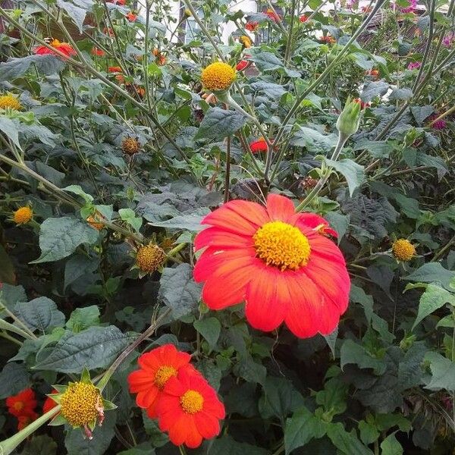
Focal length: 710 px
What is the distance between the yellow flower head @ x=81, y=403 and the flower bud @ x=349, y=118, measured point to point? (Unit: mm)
My estimate is 223mm.
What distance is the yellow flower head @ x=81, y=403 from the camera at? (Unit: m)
Maybe 0.382m.
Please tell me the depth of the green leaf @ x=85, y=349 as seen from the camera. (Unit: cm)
Roughly 42.0cm from the viewpoint.
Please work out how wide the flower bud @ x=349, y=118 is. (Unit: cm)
Looks like 1.3cm.
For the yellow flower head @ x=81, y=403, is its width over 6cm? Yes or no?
No
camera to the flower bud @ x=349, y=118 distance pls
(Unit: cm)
It's about 42.4cm away.
